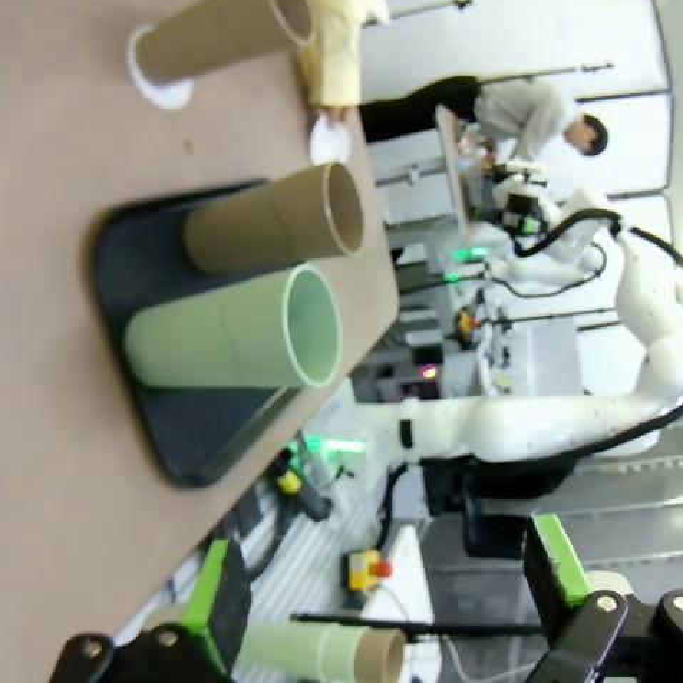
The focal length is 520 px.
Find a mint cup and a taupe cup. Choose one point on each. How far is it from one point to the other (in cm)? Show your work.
Mint cup: pixel (234, 347), depth ~ 34.6 cm
Taupe cup: pixel (271, 225), depth ~ 43.1 cm
Gap across the image ~ 10.3 cm
Depth gap = 43.1 - 34.6 = 8.5 cm
Distance = sqrt(gap across the image**2 + depth gap**2) = sqrt(10.3**2 + 8.5**2) = 13.4 cm
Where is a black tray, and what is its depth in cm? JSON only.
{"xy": [141, 269], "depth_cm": 42.6}
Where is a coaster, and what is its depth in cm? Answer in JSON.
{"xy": [172, 96], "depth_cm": 47.1}
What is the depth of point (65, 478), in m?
0.34
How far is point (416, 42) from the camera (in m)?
3.00
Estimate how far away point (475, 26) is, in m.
2.88
